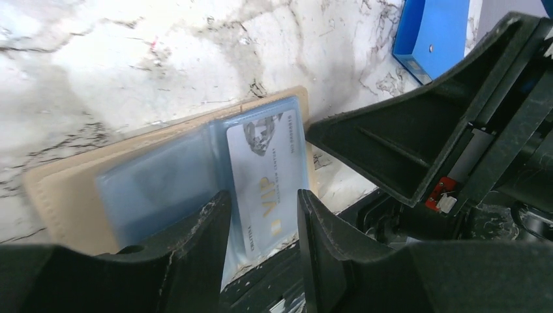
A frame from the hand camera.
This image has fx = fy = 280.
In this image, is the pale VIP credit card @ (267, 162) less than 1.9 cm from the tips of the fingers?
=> No.
